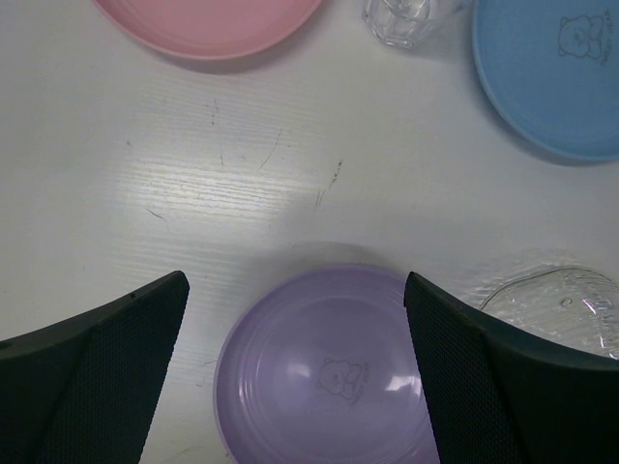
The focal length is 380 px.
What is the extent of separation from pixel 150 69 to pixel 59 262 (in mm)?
167

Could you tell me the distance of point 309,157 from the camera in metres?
0.301

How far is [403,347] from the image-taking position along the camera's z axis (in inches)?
12.05

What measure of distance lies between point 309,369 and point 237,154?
18.1 cm

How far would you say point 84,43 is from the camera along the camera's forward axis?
28.8 centimetres

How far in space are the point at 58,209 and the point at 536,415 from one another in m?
0.333

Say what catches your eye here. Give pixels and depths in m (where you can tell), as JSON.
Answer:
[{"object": "pink plate", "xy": [208, 24], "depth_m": 0.288}, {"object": "clear plate", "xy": [561, 304]}, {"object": "purple plate", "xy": [319, 377], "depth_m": 0.306}, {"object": "small clear cup", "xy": [401, 19]}]

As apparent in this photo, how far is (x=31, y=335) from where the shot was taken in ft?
0.259

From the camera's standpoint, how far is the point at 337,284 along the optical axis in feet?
0.975

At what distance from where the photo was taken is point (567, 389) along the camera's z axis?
5.4cm

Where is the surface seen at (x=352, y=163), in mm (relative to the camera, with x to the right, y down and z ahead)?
(34, -57, 302)

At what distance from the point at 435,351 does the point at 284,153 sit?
0.725ft

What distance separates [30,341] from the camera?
78mm

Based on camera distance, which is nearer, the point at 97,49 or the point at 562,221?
the point at 97,49

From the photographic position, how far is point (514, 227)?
12.26 inches

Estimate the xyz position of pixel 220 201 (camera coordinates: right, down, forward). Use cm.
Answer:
(-7.0, -2.7, 29.9)
